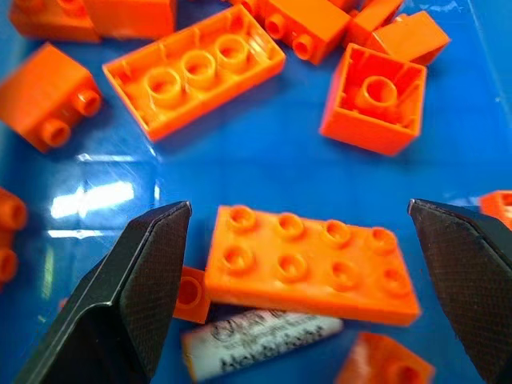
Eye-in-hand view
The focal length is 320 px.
### Planning a pinch grasp on the long orange brick at pixel column 311, row 265: how wide is it?
28 mm

### What's the real length of the long orange brick at pixel column 311, row 265, longest dimension?
59 mm

### how far away is the battery at pixel column 261, row 342 from the camera in this shot
92 mm

### How far apart, point to point, are the long orange brick at pixel column 311, row 265 and the battery at pixel column 261, row 342?
27 mm

